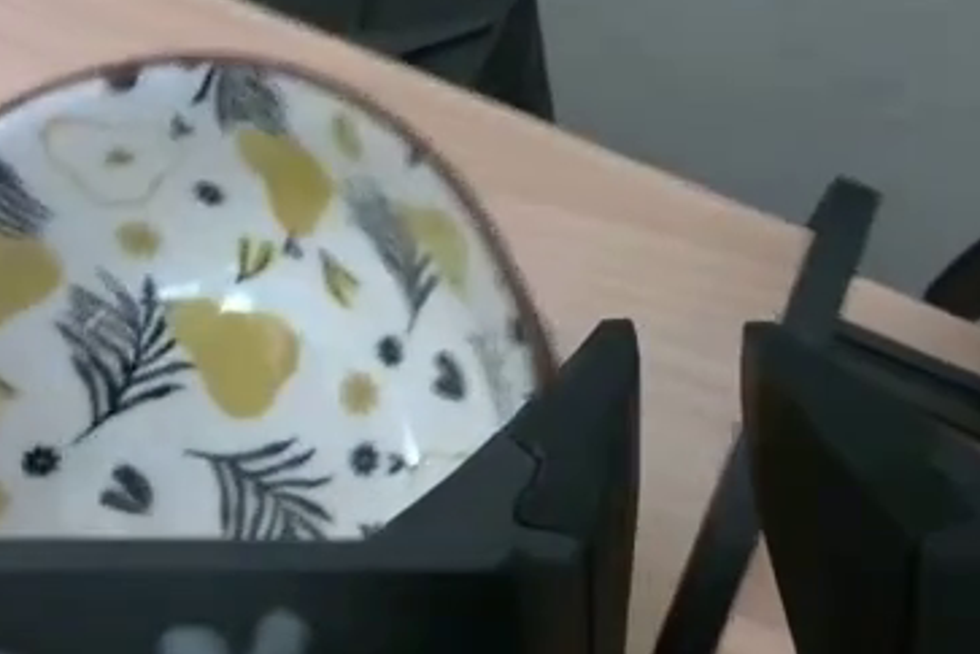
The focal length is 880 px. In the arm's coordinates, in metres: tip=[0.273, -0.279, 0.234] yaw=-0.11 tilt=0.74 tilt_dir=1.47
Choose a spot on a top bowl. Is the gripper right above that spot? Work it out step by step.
Top bowl: pixel (144, 331)
Where the gripper would land: (653, 451)
Gap right in the picture ≈ -0.125 m
Gap up in the picture ≈ 0.026 m
Picture right, in the arm's axes = (cos(yaw), sin(yaw)) = (cos(-0.11), sin(-0.11)) = (0.994, -0.110)
Picture up, in the arm's axes = (-sin(yaw), cos(yaw)) = (0.110, 0.994)
Move = gap right · picture right + gap up · picture up = -0.125 · (0.994, -0.110) + 0.026 · (0.110, 0.994) = (-0.121, 0.040) m
Goal = tip + move = (0.273, -0.279) + (-0.121, 0.040) = (0.152, -0.239) m
Distance to move = √((-0.121)² + 0.040²) = 0.127 m
Lined up (within 0.02 m)? 0.127 ≥ 0.02, so no
